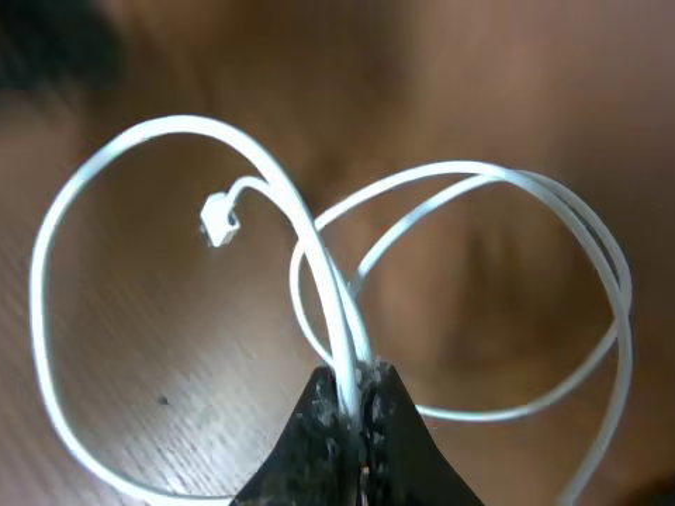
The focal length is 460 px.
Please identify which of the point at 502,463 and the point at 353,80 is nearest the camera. the point at 502,463
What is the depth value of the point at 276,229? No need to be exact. 22 cm
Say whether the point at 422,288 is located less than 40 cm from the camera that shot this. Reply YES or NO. YES
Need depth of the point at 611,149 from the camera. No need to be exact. 22 cm
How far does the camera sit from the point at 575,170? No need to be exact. 22 cm
